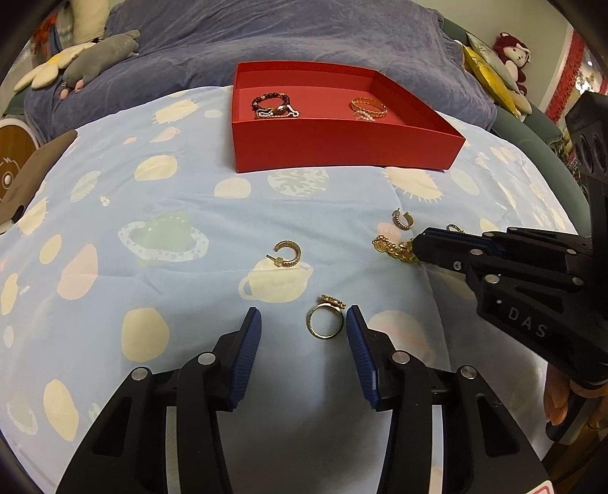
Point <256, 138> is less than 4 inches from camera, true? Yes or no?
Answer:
No.
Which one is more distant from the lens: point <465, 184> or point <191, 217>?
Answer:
Point <465, 184>.
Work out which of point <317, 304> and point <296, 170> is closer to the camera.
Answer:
Point <317, 304>.
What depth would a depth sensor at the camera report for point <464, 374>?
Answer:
2.4 inches.
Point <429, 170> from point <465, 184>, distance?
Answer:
2.3 inches.
